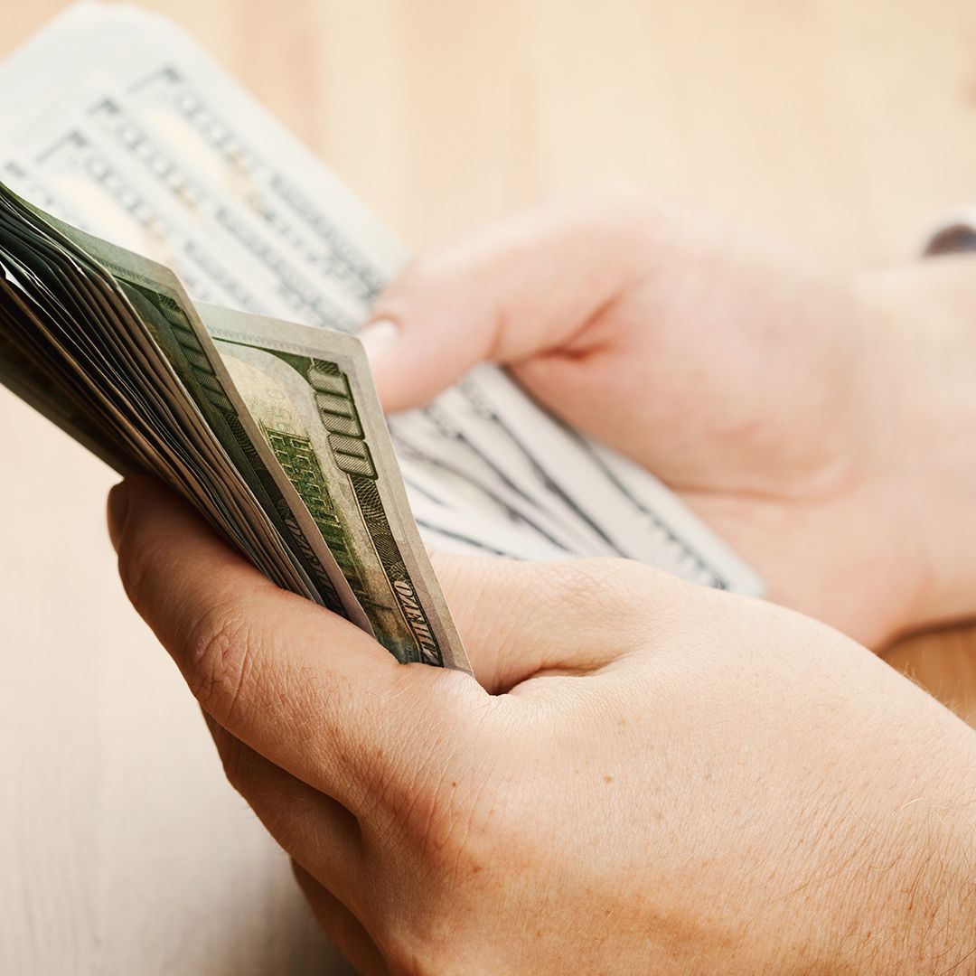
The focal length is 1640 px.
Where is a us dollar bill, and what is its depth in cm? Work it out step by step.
Pixel: (341, 471)
Edges: (258, 315), (443, 663)
Size in the image = sqrt((443 - 258)**2 + (663 - 315)**2) = 394 px
Physical size ~ 6.5 cm
Depth = focal length * physical size / size in the image = 1640 * 6.5 / 394 = 27.1 cm
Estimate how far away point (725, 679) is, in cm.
28.4
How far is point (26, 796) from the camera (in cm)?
37.4
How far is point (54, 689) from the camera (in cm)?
39.6
